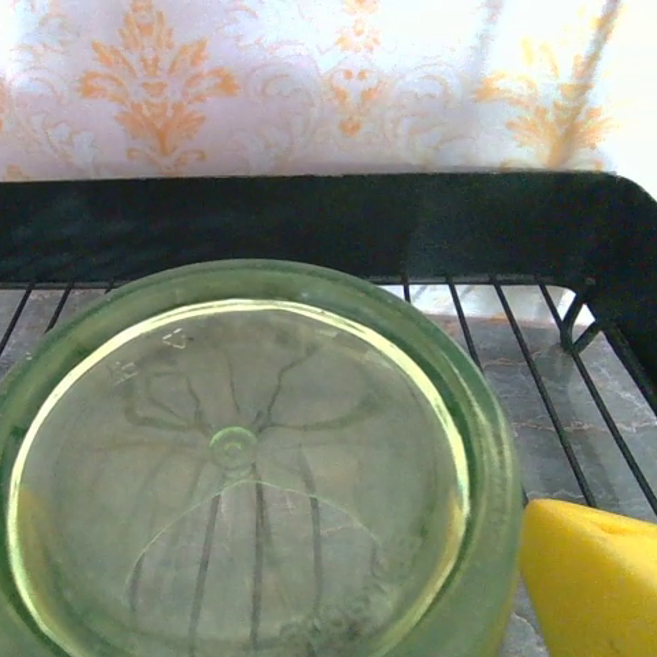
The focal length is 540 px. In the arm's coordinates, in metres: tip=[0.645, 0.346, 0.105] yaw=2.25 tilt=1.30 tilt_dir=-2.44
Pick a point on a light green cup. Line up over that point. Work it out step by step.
Light green cup: pixel (238, 466)
Spot straight below the gripper: (252, 525)
Error right in the picture ≈ 0.000 m
Error up in the picture ≈ -0.004 m
Picture right, in the arm's axes = (cos(yaw), sin(yaw)) = (cos(2.25), sin(2.25)) = (-0.628, 0.778)
Picture up, in the arm's axes = (-sin(yaw), cos(yaw)) = (-0.778, -0.628)
Move = error right · picture right + error up · picture up = 0.000 · (-0.628, 0.778) + (-0.004) · (-0.778, -0.628) = (0.003, 0.003) m
Goal = tip + move = (0.645, 0.346) + (0.003, 0.003) = (0.648, 0.349) m
Length of the move = √(0.003² + 0.003²) = 0.004 m
Lined up already (within 0.02 m)? 0.004 < 0.02, so yes
